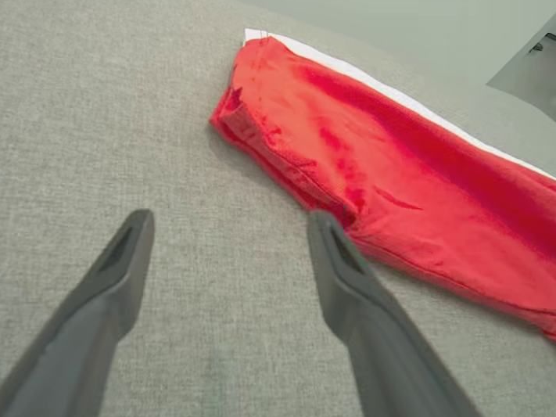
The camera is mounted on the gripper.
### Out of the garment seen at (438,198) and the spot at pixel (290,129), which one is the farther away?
The garment seen at (438,198) is further.

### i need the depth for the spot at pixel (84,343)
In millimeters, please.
Somewhere near 62 mm.

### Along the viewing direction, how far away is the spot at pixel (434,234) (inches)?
I'd estimate 8.7 in.

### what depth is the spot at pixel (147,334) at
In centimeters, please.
Maybe 14.2 cm.

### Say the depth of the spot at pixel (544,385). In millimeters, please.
I'd say 237 mm.

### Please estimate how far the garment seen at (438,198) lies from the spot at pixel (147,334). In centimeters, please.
About 18.5 cm, straight-line.

